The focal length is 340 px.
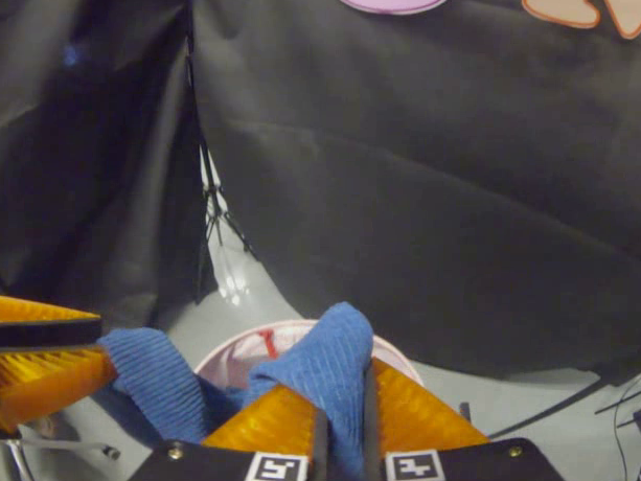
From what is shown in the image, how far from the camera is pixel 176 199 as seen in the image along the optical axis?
0.85m

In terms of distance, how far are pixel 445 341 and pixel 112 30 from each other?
120.6 cm

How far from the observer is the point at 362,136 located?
60.0 centimetres

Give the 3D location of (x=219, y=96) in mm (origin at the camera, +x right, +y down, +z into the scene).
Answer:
(-244, -377, 686)

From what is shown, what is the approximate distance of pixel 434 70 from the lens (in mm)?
448

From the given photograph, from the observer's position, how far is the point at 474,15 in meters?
0.34

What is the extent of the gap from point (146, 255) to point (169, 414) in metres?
0.87

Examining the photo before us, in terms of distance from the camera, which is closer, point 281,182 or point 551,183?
point 551,183

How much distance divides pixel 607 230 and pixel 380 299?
23.32 inches

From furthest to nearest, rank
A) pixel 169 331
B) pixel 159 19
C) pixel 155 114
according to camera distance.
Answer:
pixel 169 331, pixel 155 114, pixel 159 19

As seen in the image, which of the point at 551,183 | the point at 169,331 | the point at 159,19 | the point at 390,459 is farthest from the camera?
the point at 169,331

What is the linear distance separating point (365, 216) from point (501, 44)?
479 millimetres

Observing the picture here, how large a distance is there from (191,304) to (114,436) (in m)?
0.65

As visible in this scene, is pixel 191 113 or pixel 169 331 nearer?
pixel 191 113

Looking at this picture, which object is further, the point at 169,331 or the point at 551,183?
the point at 169,331

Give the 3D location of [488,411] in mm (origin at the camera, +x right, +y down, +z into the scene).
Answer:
(490, 592, 778)

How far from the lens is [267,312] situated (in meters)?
1.13

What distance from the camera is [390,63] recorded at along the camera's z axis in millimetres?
483

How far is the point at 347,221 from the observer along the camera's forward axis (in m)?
0.75

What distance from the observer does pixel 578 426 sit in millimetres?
600

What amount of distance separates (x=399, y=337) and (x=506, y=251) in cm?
48.3

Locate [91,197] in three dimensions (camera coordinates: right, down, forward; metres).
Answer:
(-0.576, -0.115, 0.679)

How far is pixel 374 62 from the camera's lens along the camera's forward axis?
19.56 inches
